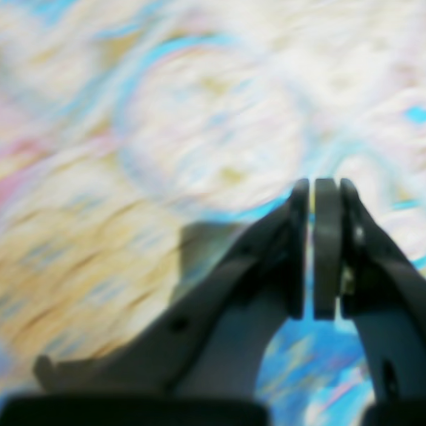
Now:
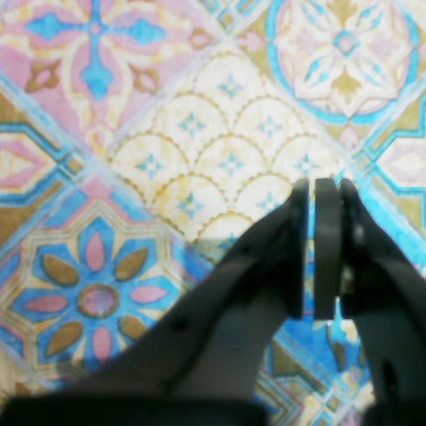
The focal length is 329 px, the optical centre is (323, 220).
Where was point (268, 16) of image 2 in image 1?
[113, 113]
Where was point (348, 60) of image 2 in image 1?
[224, 150]
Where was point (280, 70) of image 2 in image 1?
[140, 175]
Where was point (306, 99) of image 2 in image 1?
[178, 205]
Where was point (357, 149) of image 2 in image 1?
hidden
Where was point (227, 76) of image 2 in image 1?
[70, 195]
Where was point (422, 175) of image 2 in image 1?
hidden
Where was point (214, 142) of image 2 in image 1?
[63, 279]
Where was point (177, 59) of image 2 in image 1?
out of view
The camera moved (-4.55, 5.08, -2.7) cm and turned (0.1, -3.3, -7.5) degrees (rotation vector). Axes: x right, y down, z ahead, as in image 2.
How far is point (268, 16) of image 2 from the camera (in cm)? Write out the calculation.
Same point in image 1: (113, 113)
Lens distortion: small
Corrected for the turn = (113, 113) rotated by (-0.1, 3.3, 7.5) degrees = (154, 93)
Disparity in x = 154 - 268 = -114 px
Pixels from centre = 154 - 323 = -169 px
Depth = (focal length · move right - pixels from centre · move ahead) / disparity = (329 · (-4.55) - (-169) · (-2.7)) / (-114) = (-1496.95 - 456.3) / (-114) = -1953.25 / (-114) = 17.1 cm
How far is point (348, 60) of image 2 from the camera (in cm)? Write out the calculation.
Same point in image 1: (224, 150)
Lens distortion: small
Corrected for the turn = (224, 150) rotated by (-0.1, 3.3, 7.5) degrees = (254, 141)
Disparity in x = 254 - 348 = -94 px
Pixels from centre = 254 - 323 = -69 px
Depth = (focal length · move right - pixels from centre · move ahead) / disparity = (329 · (-4.55) - (-69) · (-2.7)) / (-94) = (-1496.95 - 186.3) / (-94) = -1683.25 / (-94) = 17.9 cm
